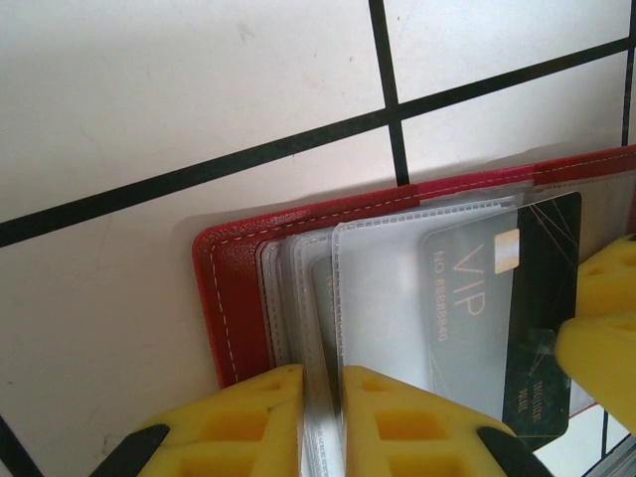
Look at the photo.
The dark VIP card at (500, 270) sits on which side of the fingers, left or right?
right
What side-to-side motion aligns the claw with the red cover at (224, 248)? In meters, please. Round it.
left by 0.02 m
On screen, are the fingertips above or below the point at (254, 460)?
above
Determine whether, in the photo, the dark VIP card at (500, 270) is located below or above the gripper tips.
above
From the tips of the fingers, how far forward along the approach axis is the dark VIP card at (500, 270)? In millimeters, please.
24 mm
